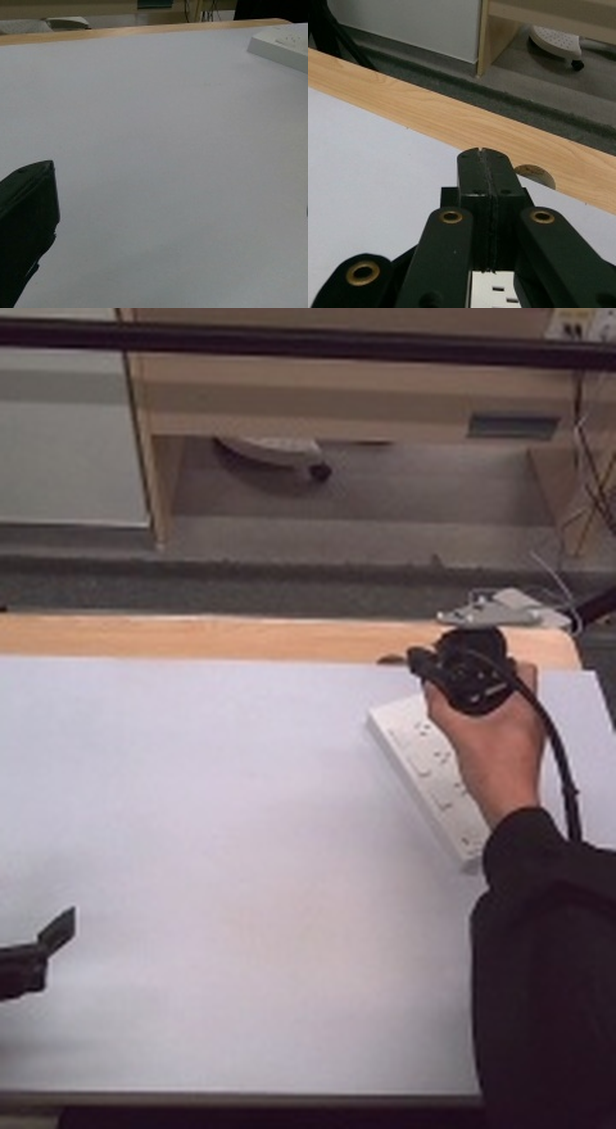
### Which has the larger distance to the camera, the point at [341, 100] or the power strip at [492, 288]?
The point at [341, 100].

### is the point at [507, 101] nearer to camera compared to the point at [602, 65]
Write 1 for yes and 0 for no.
1

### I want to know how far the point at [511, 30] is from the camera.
168 centimetres.

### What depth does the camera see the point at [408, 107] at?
38 centimetres.

